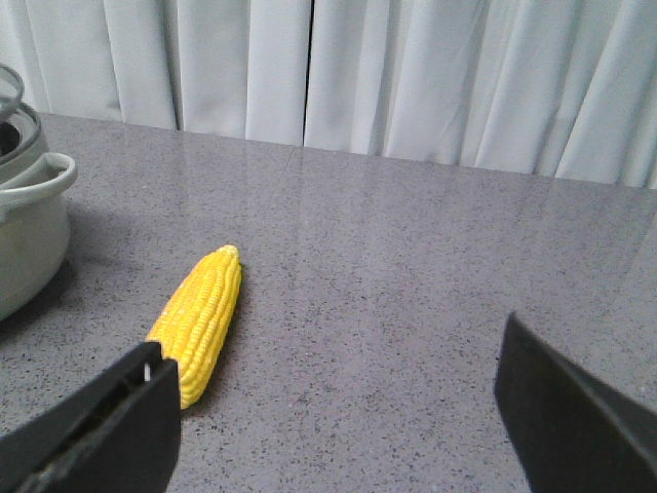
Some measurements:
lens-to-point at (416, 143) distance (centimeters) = 77.6
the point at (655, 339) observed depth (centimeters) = 46.7
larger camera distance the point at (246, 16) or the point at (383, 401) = point at (246, 16)
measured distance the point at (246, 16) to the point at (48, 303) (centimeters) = 48.2
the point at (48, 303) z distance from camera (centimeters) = 43.2
